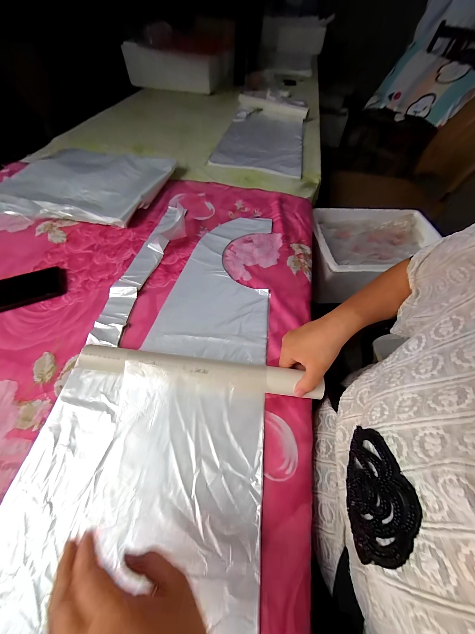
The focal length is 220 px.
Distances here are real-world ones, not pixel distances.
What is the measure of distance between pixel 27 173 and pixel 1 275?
355mm

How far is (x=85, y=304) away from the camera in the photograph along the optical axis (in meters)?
0.416

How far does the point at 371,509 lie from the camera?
0.198m

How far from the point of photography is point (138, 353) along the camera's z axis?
33.5 cm

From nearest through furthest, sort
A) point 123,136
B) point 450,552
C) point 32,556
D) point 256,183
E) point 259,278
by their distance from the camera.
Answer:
point 450,552 → point 32,556 → point 259,278 → point 256,183 → point 123,136

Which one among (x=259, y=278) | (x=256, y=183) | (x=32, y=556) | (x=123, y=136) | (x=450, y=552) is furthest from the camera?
(x=123, y=136)

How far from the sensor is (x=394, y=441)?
0.196 meters

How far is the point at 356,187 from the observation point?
1045mm

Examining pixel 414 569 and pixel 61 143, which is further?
pixel 61 143

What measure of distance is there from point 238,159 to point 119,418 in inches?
30.54

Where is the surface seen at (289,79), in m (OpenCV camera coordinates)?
(0.311, -1.426, 1.328)

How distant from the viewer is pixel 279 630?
0.717 feet

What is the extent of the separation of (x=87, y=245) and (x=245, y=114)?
3.149 feet

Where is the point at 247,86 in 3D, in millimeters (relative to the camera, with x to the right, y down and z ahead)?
(56, -1265, 1215)

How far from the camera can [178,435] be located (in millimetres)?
304

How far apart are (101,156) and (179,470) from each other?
0.881 meters

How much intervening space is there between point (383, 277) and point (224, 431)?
330 millimetres

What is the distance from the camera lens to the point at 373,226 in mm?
711

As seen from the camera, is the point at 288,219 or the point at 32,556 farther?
the point at 288,219

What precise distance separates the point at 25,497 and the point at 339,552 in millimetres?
374

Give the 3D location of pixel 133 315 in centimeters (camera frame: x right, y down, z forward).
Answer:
(-19.3, -0.3, 41.2)

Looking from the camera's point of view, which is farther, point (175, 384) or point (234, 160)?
point (234, 160)

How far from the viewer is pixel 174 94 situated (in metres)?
1.114
